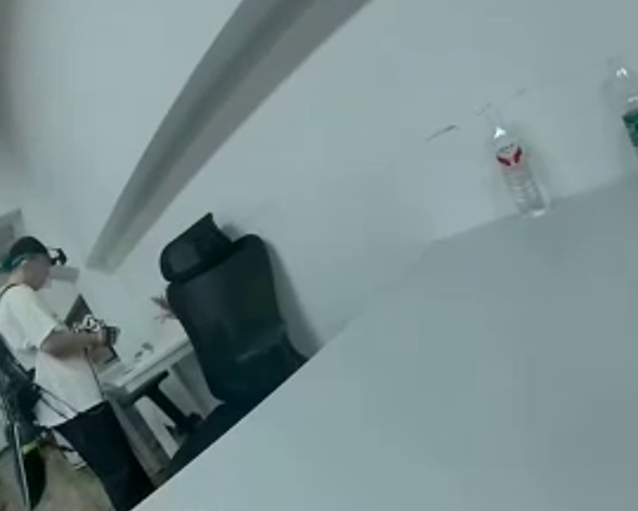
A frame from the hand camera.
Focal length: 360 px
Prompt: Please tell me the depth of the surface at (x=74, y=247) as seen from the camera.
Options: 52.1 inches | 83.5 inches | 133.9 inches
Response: 83.5 inches

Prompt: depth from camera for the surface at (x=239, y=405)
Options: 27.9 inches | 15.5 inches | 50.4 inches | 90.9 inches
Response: 50.4 inches

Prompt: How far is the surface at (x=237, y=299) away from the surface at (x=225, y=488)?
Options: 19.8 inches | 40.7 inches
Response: 40.7 inches

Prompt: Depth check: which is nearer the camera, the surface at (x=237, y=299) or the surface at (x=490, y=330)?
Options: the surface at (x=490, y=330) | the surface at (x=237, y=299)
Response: the surface at (x=490, y=330)

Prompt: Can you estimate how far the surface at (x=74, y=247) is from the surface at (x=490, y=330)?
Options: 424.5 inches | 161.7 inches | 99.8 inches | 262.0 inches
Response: 99.8 inches

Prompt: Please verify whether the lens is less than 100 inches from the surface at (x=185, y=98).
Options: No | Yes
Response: Yes

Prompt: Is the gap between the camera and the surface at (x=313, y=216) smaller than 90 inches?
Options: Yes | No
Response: Yes

